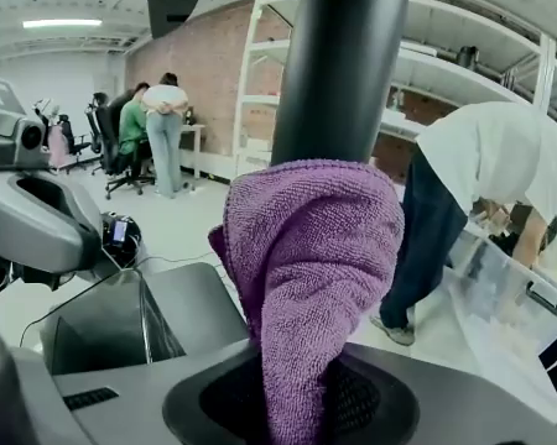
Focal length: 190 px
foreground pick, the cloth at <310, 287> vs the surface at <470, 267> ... The cloth at <310, 287>.
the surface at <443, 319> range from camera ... 61.0 centimeters.
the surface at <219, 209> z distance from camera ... 185.2 centimeters.
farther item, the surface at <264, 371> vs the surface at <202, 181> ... The surface at <202, 181>.
